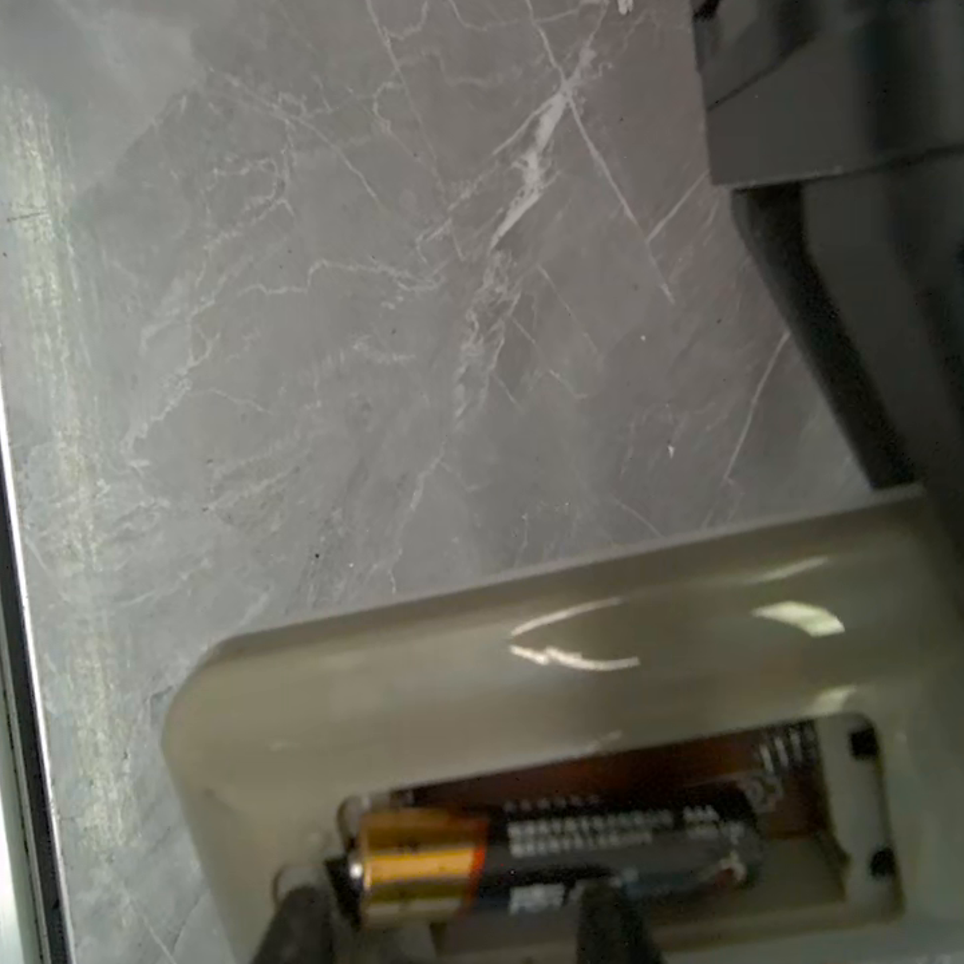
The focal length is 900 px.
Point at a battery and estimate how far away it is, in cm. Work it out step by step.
Position in the image: (434, 861)
Opposite edges: (333, 873), (759, 833)
Span in pixels = √((759 − 333)² + (873 − 833)²) = 428 px
Actual span ≈ 4.6 cm
Depth = focal length × actual span / span in pixels = 900 × 4.6 / 428 = 9.7 cm
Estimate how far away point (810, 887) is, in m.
0.10
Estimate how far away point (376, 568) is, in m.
0.28
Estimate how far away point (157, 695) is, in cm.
26.5
